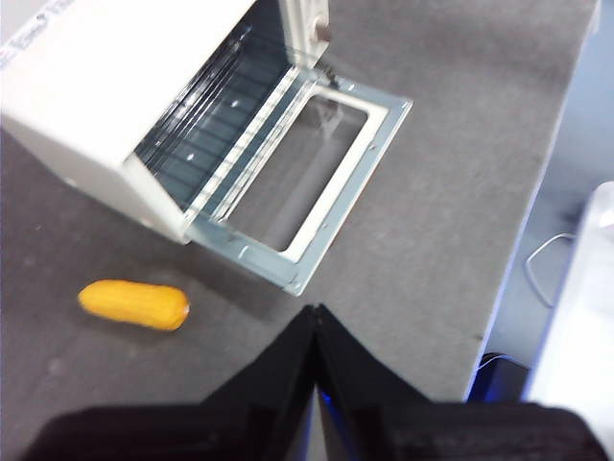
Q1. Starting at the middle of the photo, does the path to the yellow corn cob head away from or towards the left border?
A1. towards

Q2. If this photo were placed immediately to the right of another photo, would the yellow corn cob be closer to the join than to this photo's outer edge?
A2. yes

